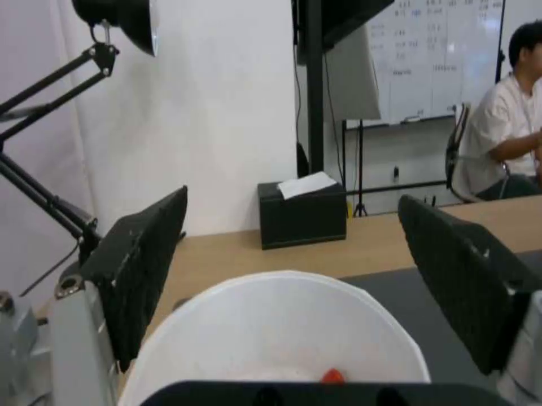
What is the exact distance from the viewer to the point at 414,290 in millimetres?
470

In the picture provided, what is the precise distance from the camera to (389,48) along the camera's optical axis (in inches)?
102.61

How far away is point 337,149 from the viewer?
2.889 meters

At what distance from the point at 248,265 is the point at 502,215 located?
2.205ft

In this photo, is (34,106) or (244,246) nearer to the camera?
(34,106)

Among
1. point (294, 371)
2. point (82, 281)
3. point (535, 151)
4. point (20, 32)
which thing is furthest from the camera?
point (535, 151)

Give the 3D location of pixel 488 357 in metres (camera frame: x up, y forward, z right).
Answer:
(-0.034, 0.081, 0.065)

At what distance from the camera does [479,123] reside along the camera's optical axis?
6.073 ft

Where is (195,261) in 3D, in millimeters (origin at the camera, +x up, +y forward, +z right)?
(-96, 618, -168)

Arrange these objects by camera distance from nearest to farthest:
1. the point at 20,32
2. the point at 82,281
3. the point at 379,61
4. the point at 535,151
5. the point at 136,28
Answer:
the point at 82,281
the point at 136,28
the point at 20,32
the point at 535,151
the point at 379,61

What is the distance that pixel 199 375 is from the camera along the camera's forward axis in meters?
0.287

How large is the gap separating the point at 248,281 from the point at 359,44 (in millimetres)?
1524

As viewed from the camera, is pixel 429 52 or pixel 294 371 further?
pixel 429 52

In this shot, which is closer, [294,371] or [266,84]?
[294,371]

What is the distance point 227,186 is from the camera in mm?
734

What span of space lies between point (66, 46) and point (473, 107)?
2.414m

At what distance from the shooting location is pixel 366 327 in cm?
27.9

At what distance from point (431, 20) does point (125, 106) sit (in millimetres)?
2915

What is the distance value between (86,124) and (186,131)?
0.805 feet

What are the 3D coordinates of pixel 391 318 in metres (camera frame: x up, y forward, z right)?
(-0.080, 0.254, 0.113)

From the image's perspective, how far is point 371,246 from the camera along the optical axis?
2.023 feet

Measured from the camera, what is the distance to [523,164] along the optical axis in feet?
5.602

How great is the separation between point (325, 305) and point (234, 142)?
47.9 centimetres
